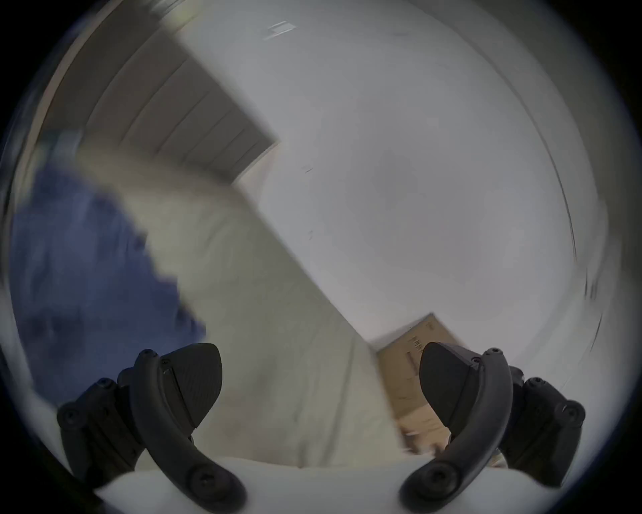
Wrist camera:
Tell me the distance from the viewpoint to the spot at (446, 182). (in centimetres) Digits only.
97.8
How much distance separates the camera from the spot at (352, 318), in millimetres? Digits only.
1188
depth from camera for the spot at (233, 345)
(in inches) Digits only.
14.3
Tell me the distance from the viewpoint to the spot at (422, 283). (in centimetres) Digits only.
111.0
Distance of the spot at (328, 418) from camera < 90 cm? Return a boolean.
True
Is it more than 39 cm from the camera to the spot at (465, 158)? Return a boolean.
True
